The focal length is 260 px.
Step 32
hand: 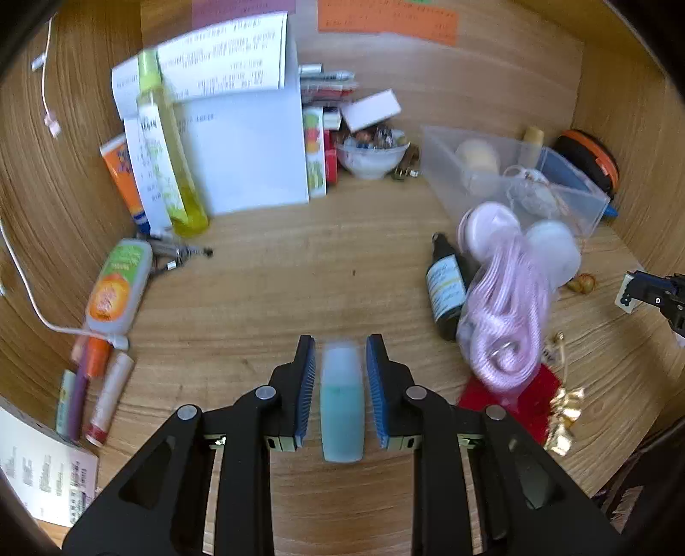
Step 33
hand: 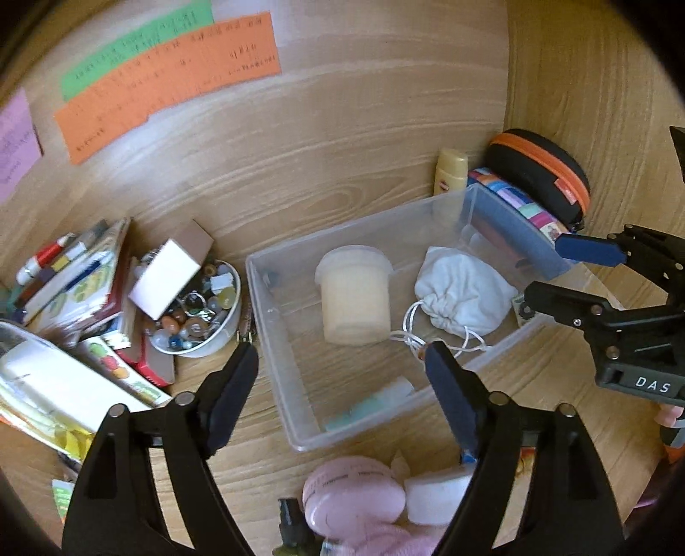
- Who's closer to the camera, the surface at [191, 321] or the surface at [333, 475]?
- Pretty sure it's the surface at [333, 475].
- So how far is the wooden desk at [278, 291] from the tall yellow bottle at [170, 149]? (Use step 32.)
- Roughly 7.0 inches.
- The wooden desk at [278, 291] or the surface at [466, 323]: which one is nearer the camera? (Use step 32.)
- The surface at [466, 323] is nearer the lens.
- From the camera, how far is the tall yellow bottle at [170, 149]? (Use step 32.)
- Depth: 7.6 inches.
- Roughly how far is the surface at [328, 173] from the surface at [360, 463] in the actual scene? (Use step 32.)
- My estimate is 11.4 inches.
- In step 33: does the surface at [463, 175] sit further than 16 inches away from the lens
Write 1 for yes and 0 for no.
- 0
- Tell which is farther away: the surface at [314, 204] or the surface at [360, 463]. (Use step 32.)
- The surface at [314, 204] is deeper.
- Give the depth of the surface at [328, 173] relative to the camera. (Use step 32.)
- Estimated at 11.7 inches.
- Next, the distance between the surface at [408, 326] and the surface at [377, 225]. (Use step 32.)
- I'd say 4.8 inches.
